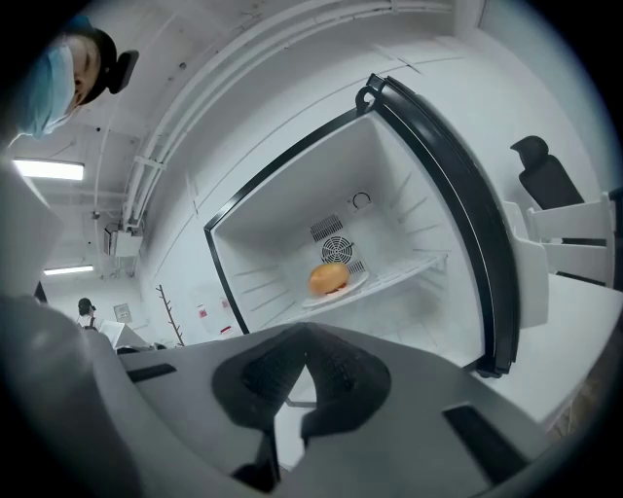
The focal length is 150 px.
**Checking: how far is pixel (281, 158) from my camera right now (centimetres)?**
Around 21.4 cm

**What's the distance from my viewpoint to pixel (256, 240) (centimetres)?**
Around 39.7 cm

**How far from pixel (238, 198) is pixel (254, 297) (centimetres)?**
Around 20.5 cm

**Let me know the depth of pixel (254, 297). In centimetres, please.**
Around 30.3 cm

